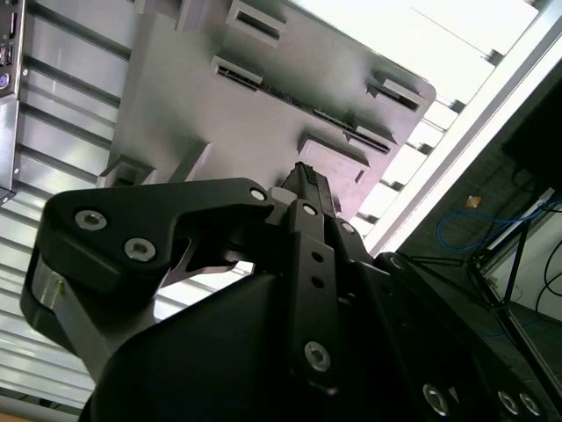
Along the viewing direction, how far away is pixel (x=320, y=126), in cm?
About 27.4 cm
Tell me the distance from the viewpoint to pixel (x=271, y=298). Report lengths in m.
About 0.085 m
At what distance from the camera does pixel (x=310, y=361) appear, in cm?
About 6.4 cm
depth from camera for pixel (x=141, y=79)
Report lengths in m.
About 0.261 m
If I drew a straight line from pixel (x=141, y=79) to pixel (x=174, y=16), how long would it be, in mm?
About 53 mm
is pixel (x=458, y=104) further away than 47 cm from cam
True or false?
False
